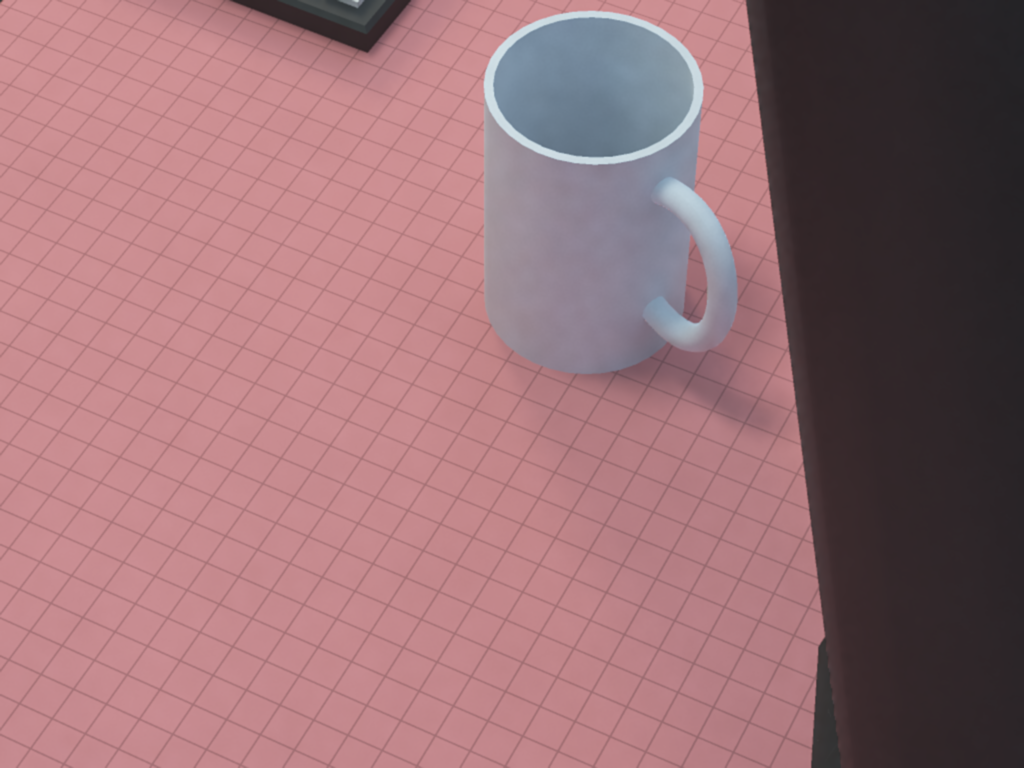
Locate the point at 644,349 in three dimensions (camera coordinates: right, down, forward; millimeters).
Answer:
(47, -12, 903)

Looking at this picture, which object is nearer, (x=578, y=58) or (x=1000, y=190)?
(x=1000, y=190)

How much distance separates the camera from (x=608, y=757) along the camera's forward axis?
0.804 metres

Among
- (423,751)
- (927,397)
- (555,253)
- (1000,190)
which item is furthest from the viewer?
(555,253)

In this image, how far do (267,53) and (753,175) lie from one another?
0.650 ft

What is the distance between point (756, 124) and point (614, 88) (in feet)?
0.361

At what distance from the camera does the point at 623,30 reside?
86.8cm

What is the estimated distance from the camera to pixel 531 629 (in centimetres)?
83.4

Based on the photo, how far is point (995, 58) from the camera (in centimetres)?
40.7

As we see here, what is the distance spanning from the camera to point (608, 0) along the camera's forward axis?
1.027 m

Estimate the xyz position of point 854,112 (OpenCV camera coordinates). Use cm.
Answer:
(5.7, -4.5, 42.6)

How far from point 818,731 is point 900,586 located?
16.4cm

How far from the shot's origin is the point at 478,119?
983 millimetres

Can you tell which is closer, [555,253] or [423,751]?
[423,751]

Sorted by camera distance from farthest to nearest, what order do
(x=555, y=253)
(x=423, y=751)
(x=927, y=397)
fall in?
1. (x=555, y=253)
2. (x=423, y=751)
3. (x=927, y=397)

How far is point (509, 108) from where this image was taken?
0.878 metres

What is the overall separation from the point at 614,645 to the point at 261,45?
1.020 feet

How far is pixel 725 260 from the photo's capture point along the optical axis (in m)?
0.832

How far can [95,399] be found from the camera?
0.894 meters

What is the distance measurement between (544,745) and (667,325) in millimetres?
159

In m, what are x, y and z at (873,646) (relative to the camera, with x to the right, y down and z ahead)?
(0.078, 0.057, 0.553)

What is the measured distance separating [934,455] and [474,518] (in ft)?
1.275

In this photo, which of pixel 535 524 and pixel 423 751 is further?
pixel 535 524
